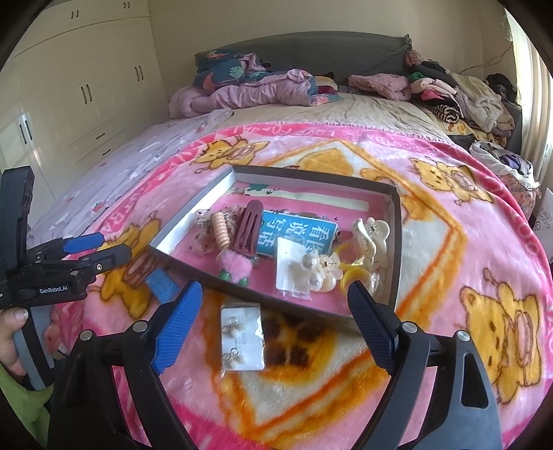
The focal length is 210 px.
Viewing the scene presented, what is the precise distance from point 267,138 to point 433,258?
548 mm

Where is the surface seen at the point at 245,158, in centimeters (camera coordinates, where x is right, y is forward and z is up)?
(-7.2, 51.1, 17.4)

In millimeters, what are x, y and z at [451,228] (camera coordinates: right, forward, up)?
(283, 251, -2)

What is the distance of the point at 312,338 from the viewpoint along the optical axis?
0.185m

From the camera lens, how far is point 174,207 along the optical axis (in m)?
0.381

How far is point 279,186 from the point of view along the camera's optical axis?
0.383 meters

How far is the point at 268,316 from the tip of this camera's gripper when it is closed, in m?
0.098

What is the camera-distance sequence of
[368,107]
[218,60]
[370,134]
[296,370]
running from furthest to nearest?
[218,60] → [368,107] → [370,134] → [296,370]

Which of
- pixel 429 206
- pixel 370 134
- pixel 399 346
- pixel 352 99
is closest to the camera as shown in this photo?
pixel 399 346

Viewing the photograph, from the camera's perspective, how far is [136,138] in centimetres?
115.4

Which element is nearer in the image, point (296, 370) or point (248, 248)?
point (296, 370)

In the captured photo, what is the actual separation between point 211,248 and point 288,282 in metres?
0.117

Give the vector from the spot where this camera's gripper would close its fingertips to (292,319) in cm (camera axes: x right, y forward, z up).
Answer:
(1.8, 7.3, -5.7)

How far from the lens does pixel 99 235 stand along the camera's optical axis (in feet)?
0.662

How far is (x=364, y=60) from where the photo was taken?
1.274 metres

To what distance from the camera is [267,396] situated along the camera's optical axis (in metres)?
0.151

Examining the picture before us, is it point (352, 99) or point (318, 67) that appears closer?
point (352, 99)

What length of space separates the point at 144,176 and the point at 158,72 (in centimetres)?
262.5

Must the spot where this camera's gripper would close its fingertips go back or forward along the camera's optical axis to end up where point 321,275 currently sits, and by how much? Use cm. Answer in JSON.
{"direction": "forward", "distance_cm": 7.5}

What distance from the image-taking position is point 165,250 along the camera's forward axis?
28.4cm

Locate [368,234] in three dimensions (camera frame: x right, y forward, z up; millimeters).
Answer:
(108, 226, -8)

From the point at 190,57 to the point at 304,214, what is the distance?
2719mm

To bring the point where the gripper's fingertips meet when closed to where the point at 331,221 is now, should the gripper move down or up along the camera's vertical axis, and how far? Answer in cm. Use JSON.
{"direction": "up", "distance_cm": 4.6}

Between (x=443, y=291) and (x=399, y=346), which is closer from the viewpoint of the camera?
(x=399, y=346)

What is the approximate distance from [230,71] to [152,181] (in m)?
1.137

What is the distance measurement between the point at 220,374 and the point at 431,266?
10.80 inches

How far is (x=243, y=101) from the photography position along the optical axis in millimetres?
1188
